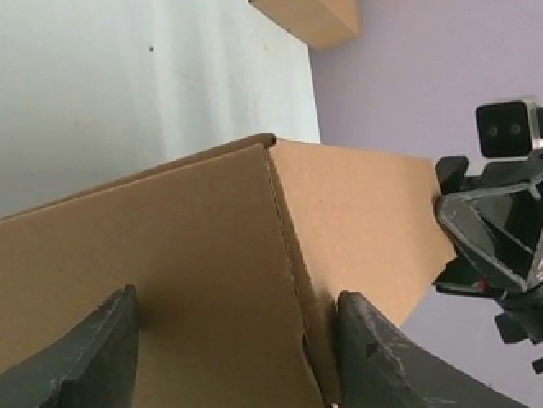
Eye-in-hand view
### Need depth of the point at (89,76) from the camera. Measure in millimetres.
389 mm

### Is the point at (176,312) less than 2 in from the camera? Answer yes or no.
No

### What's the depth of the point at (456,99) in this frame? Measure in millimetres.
877 mm

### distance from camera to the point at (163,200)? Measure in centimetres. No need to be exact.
15 cm

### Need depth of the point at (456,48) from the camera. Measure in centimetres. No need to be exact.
88 cm

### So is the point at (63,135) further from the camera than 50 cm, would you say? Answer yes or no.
No

